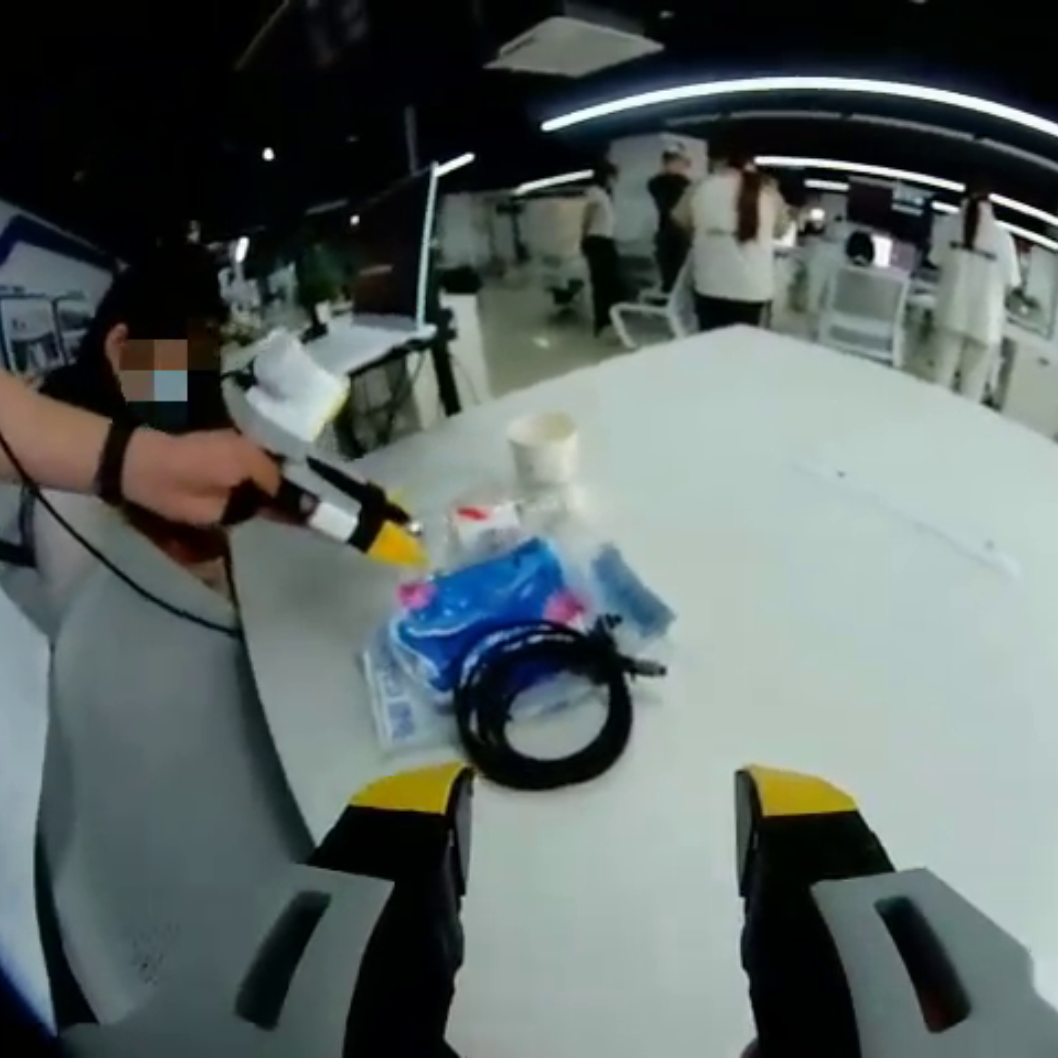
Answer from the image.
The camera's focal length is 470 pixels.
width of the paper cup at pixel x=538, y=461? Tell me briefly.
The paper cup at pixel x=538, y=461 measures 2.2 inches across.
